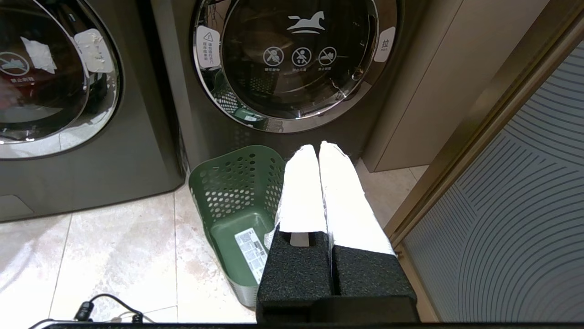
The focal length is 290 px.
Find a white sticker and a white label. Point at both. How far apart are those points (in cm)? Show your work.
White sticker: pixel (207, 35), depth ≈ 65.2 cm
White label: pixel (90, 40), depth ≈ 62.2 cm
Offset across the image ≈ 24.4 cm
Depth offset = 65.2 − 62.2 = 3.0 cm
Distance = √(offset across the image² + depth offset²) = √(24.4² + 3.0²) = 24.6 cm
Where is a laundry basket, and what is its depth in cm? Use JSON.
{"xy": [236, 181], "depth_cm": 93.9}
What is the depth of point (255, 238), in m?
1.007
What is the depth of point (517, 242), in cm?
56.7
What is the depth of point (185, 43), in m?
0.661
